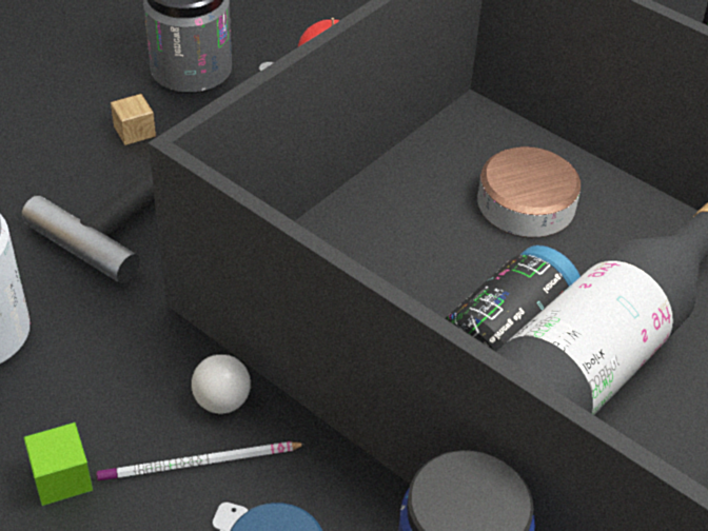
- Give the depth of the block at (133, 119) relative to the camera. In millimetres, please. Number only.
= 1080
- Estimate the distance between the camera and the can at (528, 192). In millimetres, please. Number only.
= 1016
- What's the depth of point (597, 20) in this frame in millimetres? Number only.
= 1019
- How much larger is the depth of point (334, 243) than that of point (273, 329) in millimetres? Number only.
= 148
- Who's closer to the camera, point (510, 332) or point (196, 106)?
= point (510, 332)
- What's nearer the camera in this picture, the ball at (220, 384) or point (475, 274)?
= ball at (220, 384)
